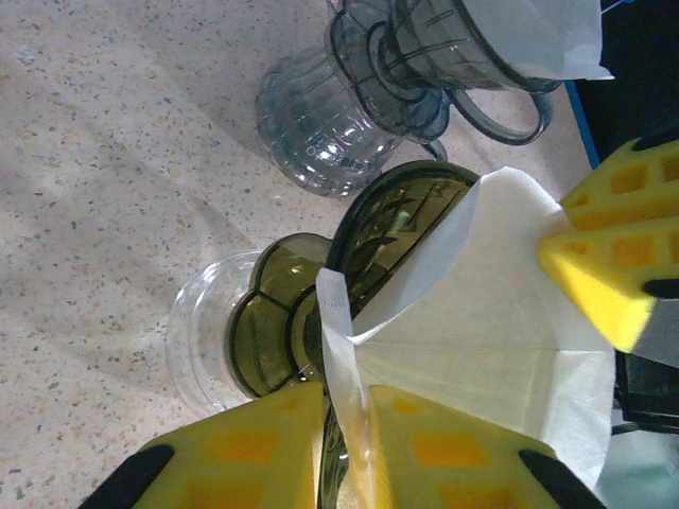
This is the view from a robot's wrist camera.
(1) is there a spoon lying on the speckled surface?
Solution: no, there's no spoon in view.
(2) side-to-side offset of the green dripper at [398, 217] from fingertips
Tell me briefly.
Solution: 1.7 cm right, roughly.
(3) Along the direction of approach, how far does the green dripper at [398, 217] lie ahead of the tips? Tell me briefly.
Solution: 6.3 cm forward.
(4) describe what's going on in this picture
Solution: yellow gripper fingers are at the edge of a white paper filter sitting in an olive green dripper on a clear container. a blue-grey dripper with its own filter sits on a clear vessel nearby, and more yellow fingers reach in from the right. everything is on a pale speckled surface.
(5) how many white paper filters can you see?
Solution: two paper filters
